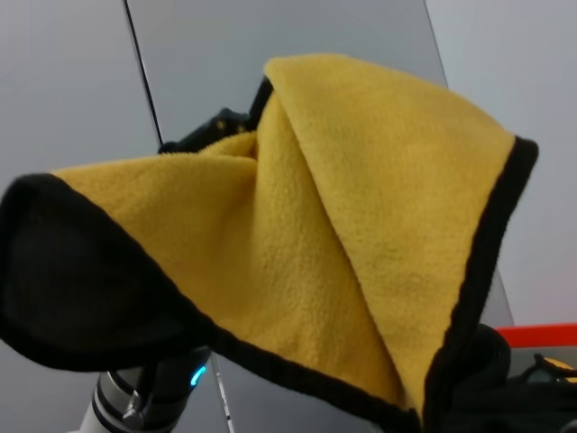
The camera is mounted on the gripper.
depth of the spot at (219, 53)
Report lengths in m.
It's roughly 0.717 m from the lens.

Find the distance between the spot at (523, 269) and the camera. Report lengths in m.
Around 0.717 m.

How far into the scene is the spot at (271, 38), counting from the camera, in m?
I'd say 0.733 m.

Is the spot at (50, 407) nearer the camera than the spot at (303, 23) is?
Yes.

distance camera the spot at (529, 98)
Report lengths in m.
I'd say 0.660 m.

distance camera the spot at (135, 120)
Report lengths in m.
Close to 0.687 m.

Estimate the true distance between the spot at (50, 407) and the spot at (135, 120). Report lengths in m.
Roughly 0.352 m.

